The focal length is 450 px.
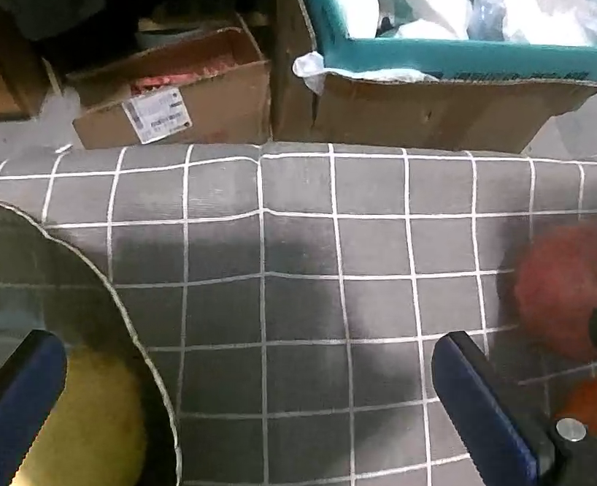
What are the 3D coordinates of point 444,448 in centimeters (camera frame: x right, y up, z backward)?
(7.4, -10.3, -19.9)

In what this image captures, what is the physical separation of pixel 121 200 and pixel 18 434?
166mm

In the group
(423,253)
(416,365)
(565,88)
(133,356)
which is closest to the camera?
(133,356)

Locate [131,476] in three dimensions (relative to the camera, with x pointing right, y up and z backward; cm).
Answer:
(-6.0, -9.0, -14.5)

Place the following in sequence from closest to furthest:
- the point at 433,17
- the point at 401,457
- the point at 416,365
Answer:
the point at 401,457
the point at 416,365
the point at 433,17

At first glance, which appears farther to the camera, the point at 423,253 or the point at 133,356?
the point at 423,253

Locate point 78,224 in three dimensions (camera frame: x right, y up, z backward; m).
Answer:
(-0.116, 0.008, -0.218)

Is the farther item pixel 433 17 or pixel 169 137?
pixel 169 137

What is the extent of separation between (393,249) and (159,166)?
0.432 feet

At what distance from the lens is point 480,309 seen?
230 mm

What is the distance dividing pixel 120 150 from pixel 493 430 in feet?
0.768

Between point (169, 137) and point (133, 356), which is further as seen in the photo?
point (169, 137)

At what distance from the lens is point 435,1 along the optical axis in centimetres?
36.0

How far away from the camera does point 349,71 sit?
1.140 ft

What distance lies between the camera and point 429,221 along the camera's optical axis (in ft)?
0.778

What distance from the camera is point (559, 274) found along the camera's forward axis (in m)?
0.185

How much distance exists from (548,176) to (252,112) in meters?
0.448

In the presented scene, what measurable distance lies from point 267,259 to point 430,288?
0.088 meters

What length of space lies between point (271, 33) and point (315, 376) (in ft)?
1.640

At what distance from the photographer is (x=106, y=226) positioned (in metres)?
0.219

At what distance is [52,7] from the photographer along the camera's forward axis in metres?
0.326

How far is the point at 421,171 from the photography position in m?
0.236

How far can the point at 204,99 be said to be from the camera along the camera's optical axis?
1.810ft
